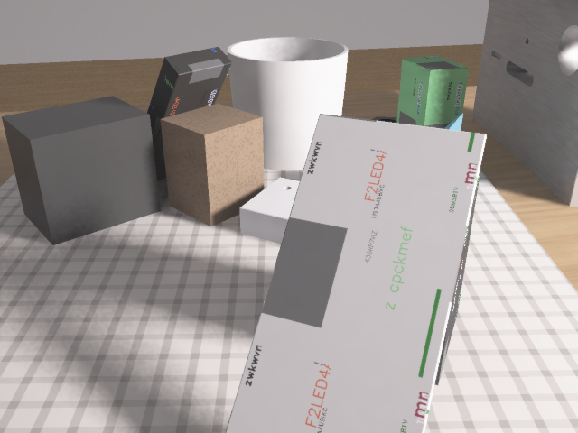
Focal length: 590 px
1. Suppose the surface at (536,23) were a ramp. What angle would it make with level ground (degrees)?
about 90°
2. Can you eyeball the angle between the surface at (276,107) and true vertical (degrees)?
about 4°
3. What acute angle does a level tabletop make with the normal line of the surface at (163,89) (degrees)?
about 0°
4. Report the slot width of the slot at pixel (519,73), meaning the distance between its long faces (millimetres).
about 10 mm
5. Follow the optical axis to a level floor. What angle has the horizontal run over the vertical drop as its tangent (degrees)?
about 63°
